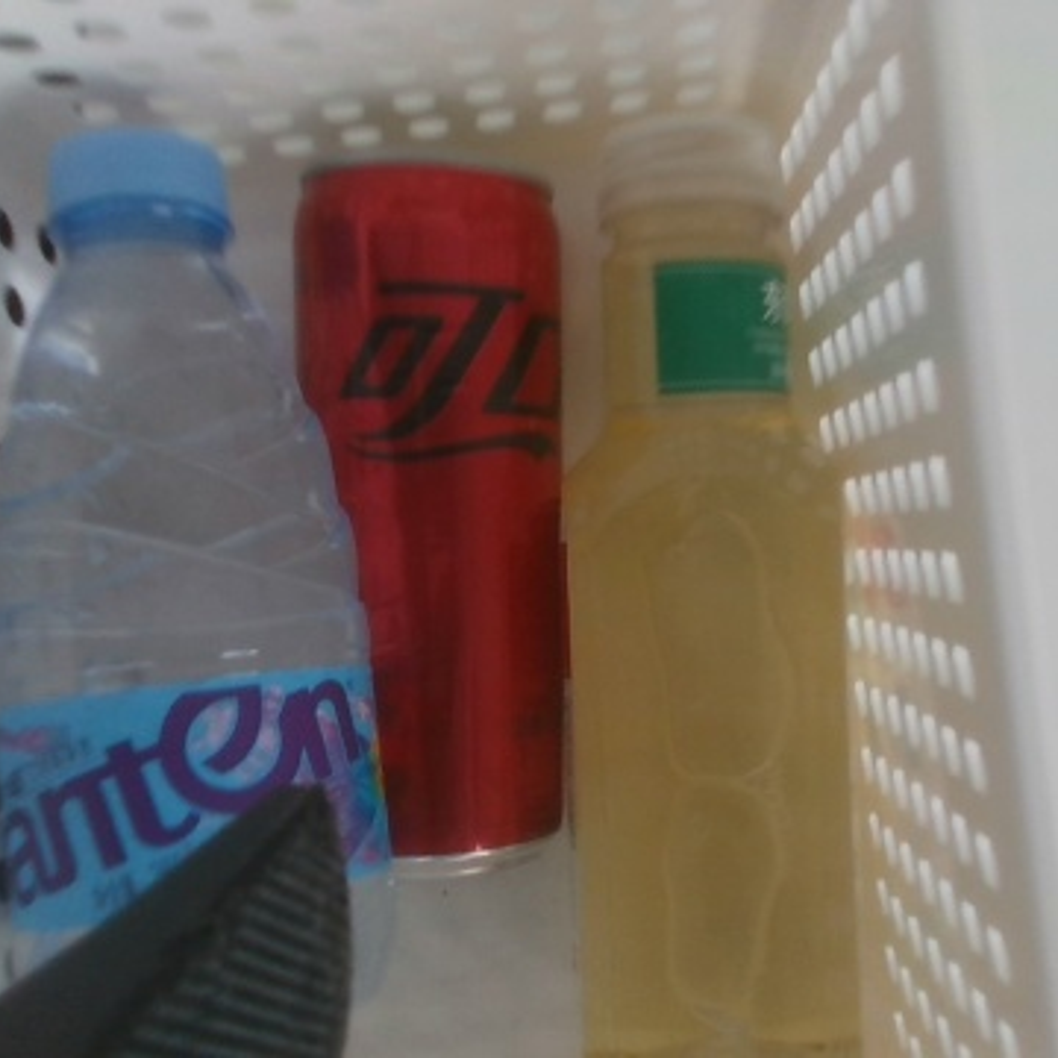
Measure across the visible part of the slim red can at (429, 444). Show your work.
Physical size ≈ 14.0 cm
Opposite edges: (426, 162), (436, 870)
Size in the image = sqrt((436 - 426)^2 + (870 - 162)^2) = 708 px
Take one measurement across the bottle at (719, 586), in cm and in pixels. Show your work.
Physical size ≈ 5.2 cm
Opposite edges: (572, 592), (839, 582)
Size in the image = sqrt((839 - 572)^2 + (592 - 582)^2) = 267 px
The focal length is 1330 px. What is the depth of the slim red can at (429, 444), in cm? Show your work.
Distance = focal length * physical size / size in the image = 1330 * 14.0 / 708 = 26.3 cm
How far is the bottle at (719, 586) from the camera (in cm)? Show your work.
Distance = focal length * physical size / size in the image = 1330 * 5.2 / 267 = 25.9 cm
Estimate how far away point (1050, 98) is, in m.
0.336
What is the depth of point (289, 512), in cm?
23.8
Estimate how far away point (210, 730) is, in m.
0.224
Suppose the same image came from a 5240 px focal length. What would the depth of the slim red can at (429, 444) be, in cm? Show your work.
Distance = focal length * physical size / size in the image = 5240 * 14.0 / 708 = 103.6 cm
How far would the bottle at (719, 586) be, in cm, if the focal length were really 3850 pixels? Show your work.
Distance = focal length * physical size / size in the image = 3850 * 5.2 / 267 = 75.0 cm
